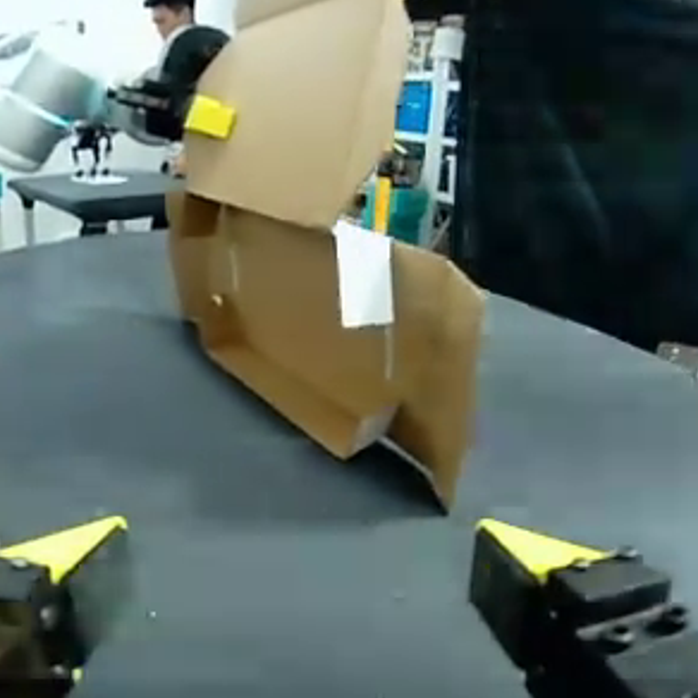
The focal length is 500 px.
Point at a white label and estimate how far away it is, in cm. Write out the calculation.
Pixel: (362, 273)
Opposite edges: (363, 228), (363, 326)
Size in pixels = 326 − 228 = 98 px
True size ≈ 5.1 cm
Distance from the camera = focal length × true size ÷ size in pixels = 500 × 5.1 ÷ 98 = 26.0 cm
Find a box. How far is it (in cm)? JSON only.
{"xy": [297, 333], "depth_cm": 38.4}
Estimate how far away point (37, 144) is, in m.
0.510
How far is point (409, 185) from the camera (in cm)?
302.5
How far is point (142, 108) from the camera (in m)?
0.387
